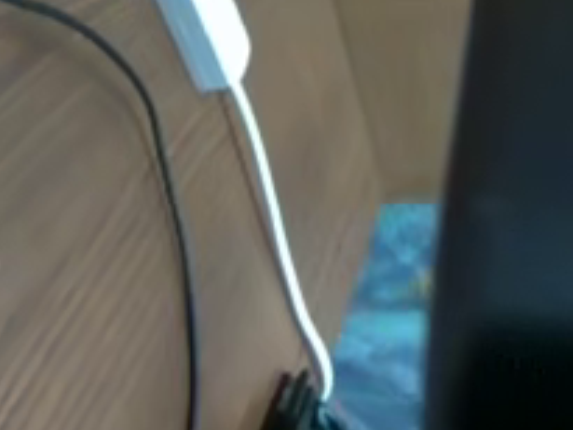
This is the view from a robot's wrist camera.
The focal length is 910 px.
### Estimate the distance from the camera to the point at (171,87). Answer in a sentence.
The range from the camera to the point at (171,87) is 58.0 centimeters.

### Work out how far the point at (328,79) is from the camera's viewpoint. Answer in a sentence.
The distance between the lens and the point at (328,79) is 90.4 centimeters.

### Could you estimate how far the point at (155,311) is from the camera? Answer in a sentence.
The distance from the camera to the point at (155,311) comes out to 52.6 centimeters.

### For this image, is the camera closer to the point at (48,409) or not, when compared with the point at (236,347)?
yes

